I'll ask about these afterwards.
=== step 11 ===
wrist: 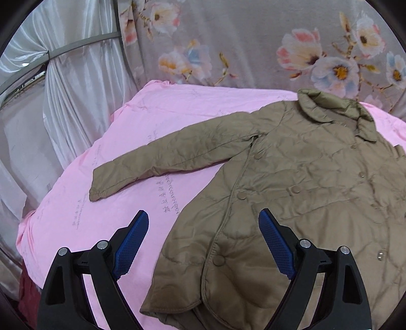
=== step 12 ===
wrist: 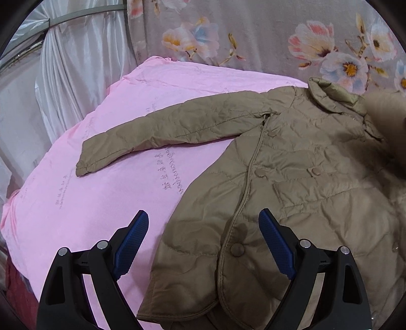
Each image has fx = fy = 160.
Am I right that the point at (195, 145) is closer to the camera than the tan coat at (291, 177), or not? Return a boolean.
false
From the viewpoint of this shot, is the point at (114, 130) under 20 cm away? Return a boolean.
false
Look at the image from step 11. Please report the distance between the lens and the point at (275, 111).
approx. 36.4 cm
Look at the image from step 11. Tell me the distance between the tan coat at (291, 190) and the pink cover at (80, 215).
approx. 40.6 cm
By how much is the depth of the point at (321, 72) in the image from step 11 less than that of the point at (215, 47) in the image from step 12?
11.7 cm
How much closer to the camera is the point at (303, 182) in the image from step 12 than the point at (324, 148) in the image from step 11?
9.2 cm
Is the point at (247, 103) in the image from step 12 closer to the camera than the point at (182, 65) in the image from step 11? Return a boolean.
true
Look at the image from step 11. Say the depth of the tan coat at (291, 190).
approx. 18.7 cm
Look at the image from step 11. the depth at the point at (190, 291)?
approx. 12.5 cm
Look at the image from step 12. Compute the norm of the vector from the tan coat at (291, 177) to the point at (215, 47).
approx. 59.6 cm
